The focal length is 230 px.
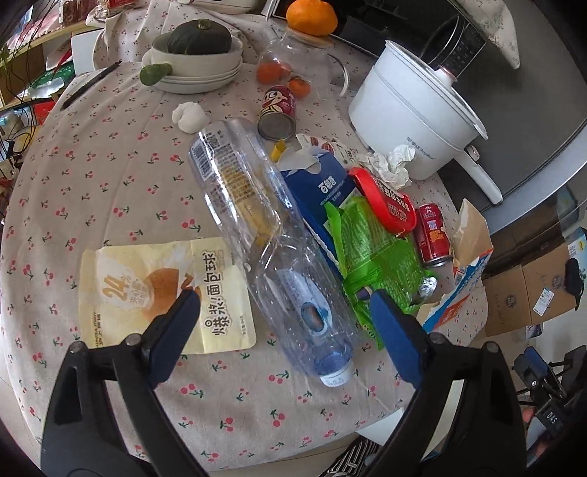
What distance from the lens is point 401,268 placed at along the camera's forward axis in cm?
22.0

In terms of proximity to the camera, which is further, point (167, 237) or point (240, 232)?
point (167, 237)

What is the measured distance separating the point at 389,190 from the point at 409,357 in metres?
0.223

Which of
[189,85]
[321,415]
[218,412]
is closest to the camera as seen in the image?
[218,412]

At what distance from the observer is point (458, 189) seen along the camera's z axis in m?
0.513

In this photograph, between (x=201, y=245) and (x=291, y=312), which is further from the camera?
(x=201, y=245)

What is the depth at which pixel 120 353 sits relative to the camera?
5.6cm

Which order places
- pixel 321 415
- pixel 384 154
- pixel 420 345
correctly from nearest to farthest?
pixel 420 345 → pixel 321 415 → pixel 384 154

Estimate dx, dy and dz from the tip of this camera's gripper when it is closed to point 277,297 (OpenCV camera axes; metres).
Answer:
(-0.004, 0.011, 0.019)

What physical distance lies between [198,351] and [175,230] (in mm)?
111

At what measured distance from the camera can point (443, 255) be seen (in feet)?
0.811

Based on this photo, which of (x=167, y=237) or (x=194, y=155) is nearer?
(x=194, y=155)

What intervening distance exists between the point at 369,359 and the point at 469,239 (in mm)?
238

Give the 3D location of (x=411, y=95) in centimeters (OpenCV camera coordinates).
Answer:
(18.0, -19.1, 23.8)

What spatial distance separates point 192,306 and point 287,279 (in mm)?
69

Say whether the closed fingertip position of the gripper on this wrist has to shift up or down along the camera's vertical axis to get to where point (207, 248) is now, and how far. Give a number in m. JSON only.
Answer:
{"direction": "up", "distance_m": 0.020}

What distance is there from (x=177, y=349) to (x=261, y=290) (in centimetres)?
7.8

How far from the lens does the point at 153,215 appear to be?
19.2cm

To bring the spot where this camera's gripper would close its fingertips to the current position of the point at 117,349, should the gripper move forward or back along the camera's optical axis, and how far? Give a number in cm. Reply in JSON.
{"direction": "back", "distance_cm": 7.3}

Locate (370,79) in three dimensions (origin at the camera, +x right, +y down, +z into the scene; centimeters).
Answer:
(14.4, -25.3, 29.5)

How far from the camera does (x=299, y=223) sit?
16.5 centimetres

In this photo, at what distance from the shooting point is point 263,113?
0.259 m

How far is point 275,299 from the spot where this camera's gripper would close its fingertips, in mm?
24

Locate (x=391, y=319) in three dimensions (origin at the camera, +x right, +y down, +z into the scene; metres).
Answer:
(0.047, 0.039, 0.086)

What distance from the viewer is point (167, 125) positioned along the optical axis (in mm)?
243

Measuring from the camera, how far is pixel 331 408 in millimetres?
165

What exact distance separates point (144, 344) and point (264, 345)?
0.134 metres
